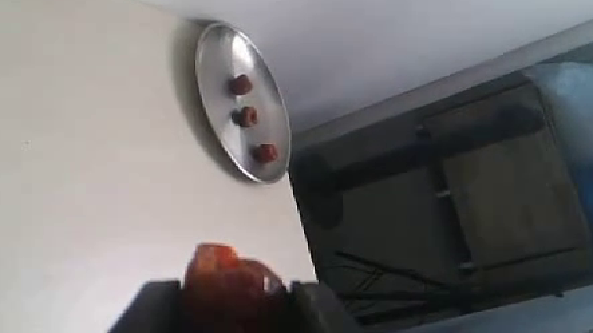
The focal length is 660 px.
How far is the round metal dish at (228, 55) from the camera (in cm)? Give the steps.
Physical span ≈ 20.5 cm
Edges: (211, 24), (274, 180)
Span in pixels = √((274 - 211)² + (180 - 24)²) = 168 px
Depth = focal length · physical span / span in pixels = 660 · 20.5 / 168 = 80.5 cm
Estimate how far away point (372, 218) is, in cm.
329.4
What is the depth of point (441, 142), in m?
2.598
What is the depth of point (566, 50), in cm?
128.0
